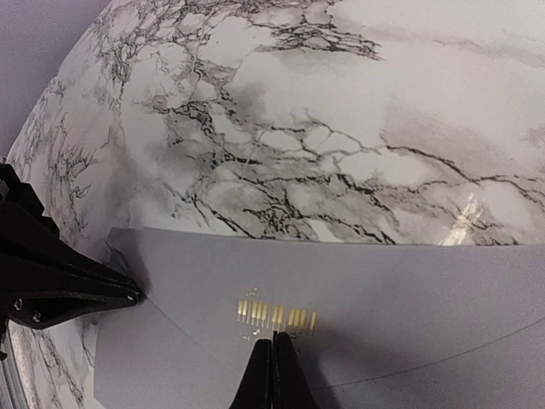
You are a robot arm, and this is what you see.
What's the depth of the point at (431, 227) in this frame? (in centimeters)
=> Its depth is about 9 centimeters.
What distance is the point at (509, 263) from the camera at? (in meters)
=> Roughly 0.07 meters.
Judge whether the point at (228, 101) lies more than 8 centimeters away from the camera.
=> Yes.
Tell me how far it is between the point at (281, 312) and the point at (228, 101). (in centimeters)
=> About 11 centimeters, straight-line.
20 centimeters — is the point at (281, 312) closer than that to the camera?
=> Yes.
